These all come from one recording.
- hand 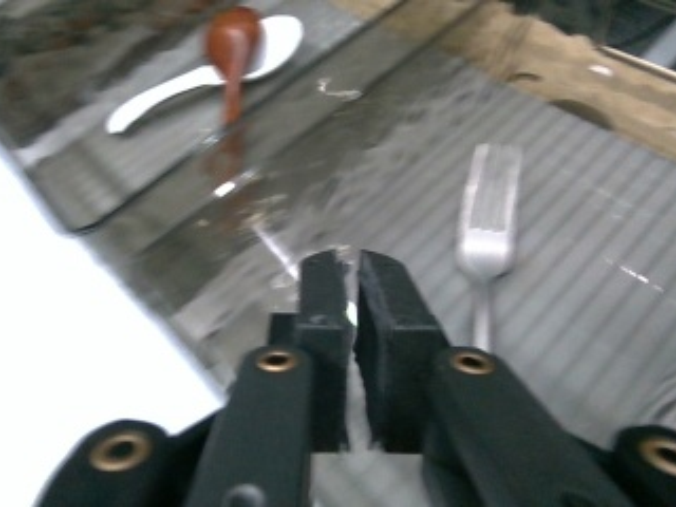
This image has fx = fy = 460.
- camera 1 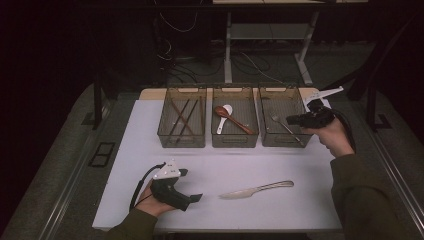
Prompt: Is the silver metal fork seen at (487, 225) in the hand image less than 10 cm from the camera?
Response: no

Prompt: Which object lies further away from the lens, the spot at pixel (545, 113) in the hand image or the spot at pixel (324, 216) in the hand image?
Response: The spot at pixel (545, 113) in the hand image is deeper.

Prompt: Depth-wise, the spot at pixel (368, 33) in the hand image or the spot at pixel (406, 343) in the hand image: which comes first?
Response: That would be the spot at pixel (406, 343) in the hand image.

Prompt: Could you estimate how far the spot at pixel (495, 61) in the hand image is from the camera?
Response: Roughly 27.1 cm.

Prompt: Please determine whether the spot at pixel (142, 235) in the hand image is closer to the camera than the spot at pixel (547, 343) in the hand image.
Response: yes

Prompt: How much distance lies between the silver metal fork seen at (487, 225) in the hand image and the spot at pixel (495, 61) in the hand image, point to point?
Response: ~10.8 cm

